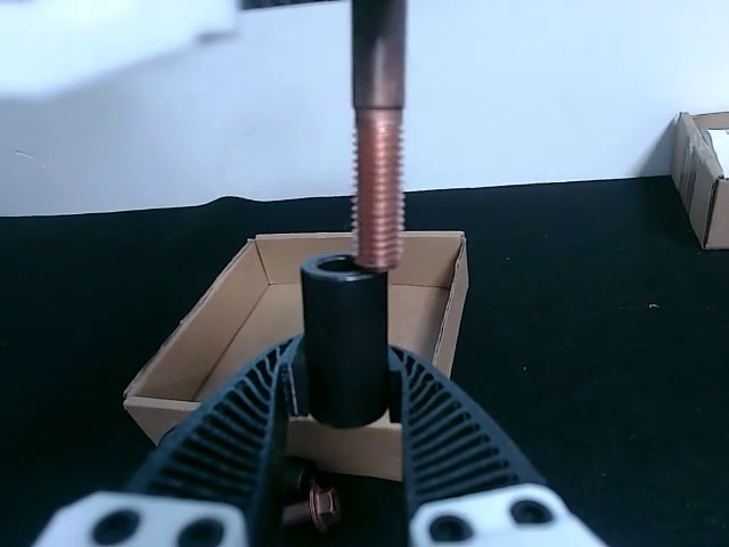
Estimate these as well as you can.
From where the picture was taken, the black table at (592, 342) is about 29.2 cm away.
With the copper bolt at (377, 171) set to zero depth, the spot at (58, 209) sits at 54.6 cm.
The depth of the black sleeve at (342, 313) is 11.1 cm.
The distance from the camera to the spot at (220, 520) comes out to 7.3 cm.
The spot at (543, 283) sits 34.3 cm from the camera.
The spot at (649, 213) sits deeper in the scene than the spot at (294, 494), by 14.4 cm.
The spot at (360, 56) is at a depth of 8.9 cm.
